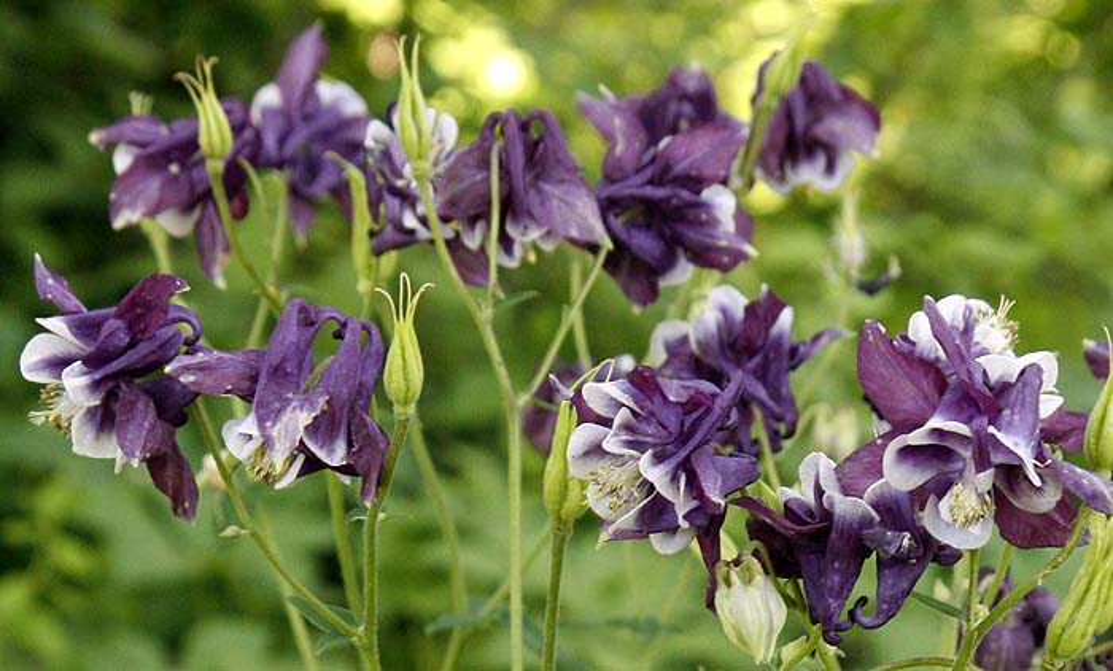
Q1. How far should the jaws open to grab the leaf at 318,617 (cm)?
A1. Looks like 0.5 cm.

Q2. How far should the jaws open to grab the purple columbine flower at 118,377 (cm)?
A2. Looks like 3.4 cm.

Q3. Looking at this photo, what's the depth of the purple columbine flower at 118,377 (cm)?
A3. Close to 39.7 cm.

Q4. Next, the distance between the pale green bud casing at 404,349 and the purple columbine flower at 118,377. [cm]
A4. My estimate is 5.3 cm.

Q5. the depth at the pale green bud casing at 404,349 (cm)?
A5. Its depth is about 39.1 cm.

